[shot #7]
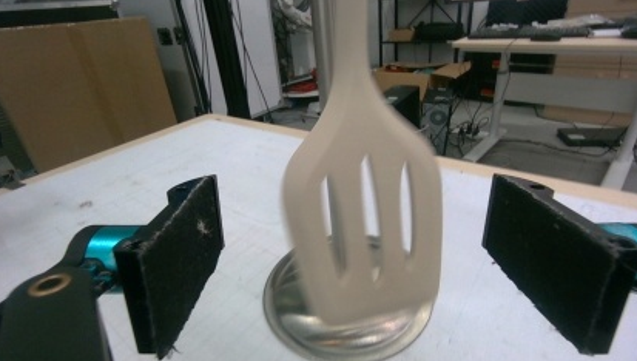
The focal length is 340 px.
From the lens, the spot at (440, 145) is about 177cm away.
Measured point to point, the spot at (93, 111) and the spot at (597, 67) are 265cm apart.
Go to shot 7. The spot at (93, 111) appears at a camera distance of 178cm.
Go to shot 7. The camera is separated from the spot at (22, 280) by 35cm.
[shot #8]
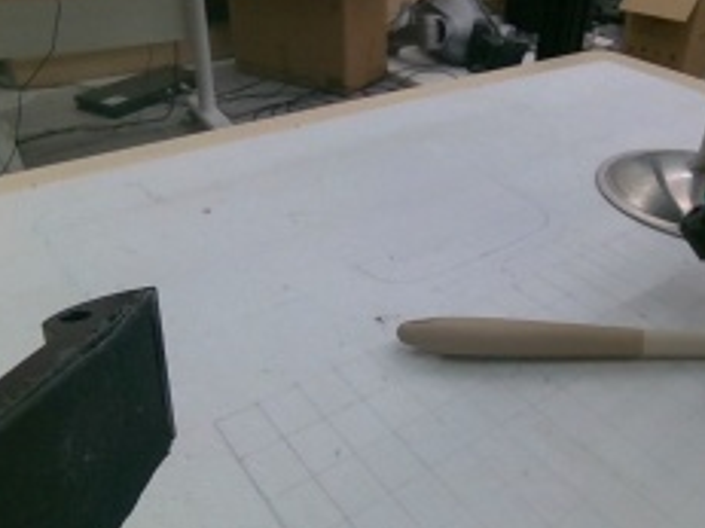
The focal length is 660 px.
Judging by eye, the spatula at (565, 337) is 31cm from the camera.
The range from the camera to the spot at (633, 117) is 58cm.
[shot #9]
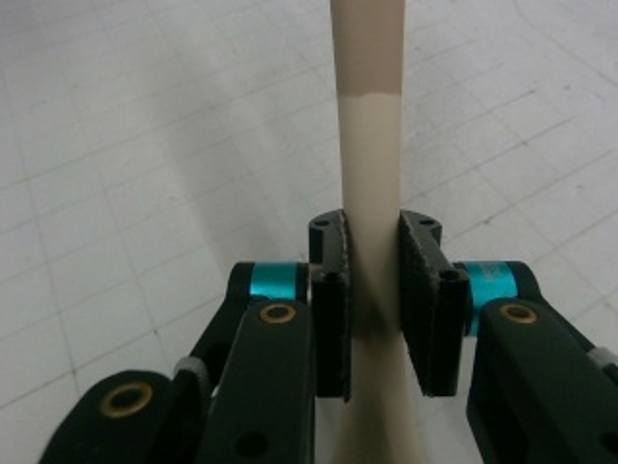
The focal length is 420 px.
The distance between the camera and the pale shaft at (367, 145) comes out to 9cm.
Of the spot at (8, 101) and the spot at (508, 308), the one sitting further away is the spot at (8, 101).
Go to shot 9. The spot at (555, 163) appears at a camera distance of 15cm.
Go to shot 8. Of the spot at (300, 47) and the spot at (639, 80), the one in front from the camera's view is the spot at (639, 80).
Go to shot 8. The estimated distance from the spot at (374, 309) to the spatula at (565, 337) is 10cm.
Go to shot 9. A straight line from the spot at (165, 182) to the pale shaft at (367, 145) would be 9cm long.
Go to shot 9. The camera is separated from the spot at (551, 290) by 12cm.
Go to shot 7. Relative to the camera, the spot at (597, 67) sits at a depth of 171cm.
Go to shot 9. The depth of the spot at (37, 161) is 16cm.
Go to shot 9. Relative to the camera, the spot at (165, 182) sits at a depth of 15cm.
